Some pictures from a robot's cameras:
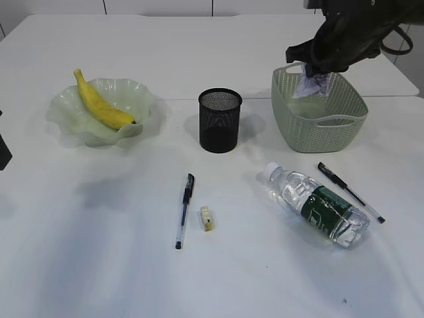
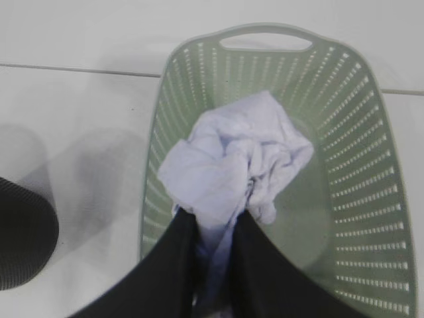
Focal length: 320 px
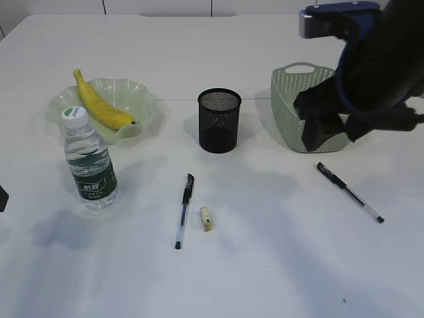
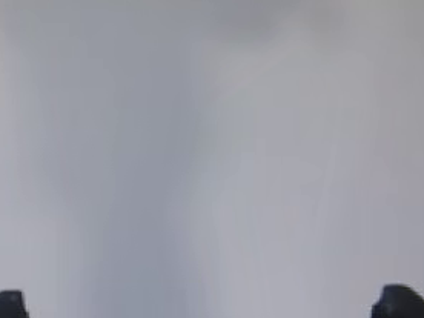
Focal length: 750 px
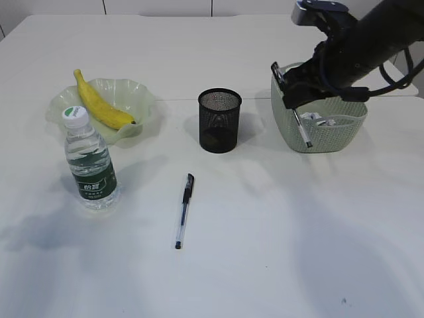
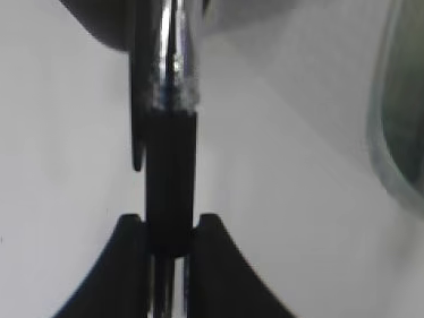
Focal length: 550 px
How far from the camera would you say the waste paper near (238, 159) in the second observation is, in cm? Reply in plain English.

The distance from the camera to the waste paper near (238, 159) in the second observation is 10.0 cm.

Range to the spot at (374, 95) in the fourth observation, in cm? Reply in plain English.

Measured from the camera, the spot at (374, 95) in the fourth observation is 31.2 cm away.

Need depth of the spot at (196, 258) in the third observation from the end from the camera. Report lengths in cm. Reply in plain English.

The range from the camera to the spot at (196, 258) in the third observation from the end is 31.4 cm.

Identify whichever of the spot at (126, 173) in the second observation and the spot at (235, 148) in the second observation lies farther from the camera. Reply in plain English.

Given the spot at (126, 173) in the second observation and the spot at (235, 148) in the second observation, the farther one from the lens is the spot at (126, 173) in the second observation.

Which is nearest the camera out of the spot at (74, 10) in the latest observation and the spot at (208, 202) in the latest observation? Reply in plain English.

Out of the spot at (74, 10) in the latest observation and the spot at (208, 202) in the latest observation, closest to the camera is the spot at (74, 10) in the latest observation.

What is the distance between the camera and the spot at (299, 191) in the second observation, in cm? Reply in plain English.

In camera coordinates, the spot at (299, 191) in the second observation has a depth of 28.3 cm.

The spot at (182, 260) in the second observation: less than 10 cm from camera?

yep

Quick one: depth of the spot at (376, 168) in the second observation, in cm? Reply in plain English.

Relative to the camera, the spot at (376, 168) in the second observation sits at a depth of 22.1 cm.

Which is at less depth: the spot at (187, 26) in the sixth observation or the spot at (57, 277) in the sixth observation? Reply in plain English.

For the spot at (187, 26) in the sixth observation versus the spot at (57, 277) in the sixth observation, closer to the camera is the spot at (187, 26) in the sixth observation.

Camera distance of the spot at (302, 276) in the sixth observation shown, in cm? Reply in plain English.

By my estimate, the spot at (302, 276) in the sixth observation shown is 27.0 cm from the camera.

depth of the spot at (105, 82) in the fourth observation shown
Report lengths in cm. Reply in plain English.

The distance between the camera and the spot at (105, 82) in the fourth observation shown comes out to 31.1 cm.

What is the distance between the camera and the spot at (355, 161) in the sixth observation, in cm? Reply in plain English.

The picture puts the spot at (355, 161) in the sixth observation at a depth of 27.4 cm.

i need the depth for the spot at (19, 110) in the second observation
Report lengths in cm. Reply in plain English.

The distance between the lens and the spot at (19, 110) in the second observation is 31.4 cm.

